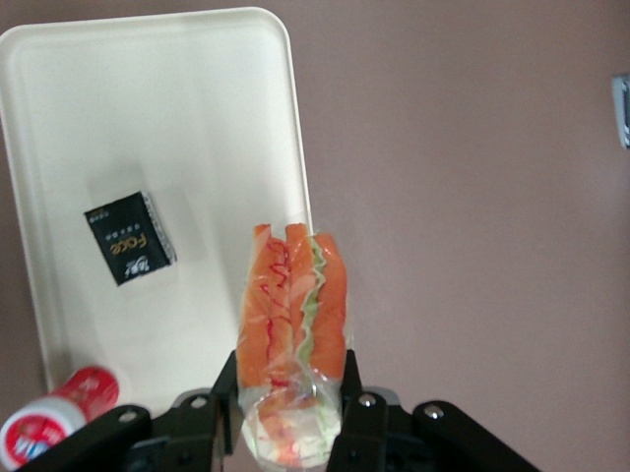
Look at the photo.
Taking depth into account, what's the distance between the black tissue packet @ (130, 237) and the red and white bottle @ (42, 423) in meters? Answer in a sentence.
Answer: Measured in 3D, the distance from the black tissue packet @ (130, 237) to the red and white bottle @ (42, 423) is 0.155m.
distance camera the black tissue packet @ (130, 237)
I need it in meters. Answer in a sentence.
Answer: The camera is separated from the black tissue packet @ (130, 237) by 0.335m.
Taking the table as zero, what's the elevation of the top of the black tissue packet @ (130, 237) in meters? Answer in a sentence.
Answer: The top of the black tissue packet @ (130, 237) is 0.030m above the table.
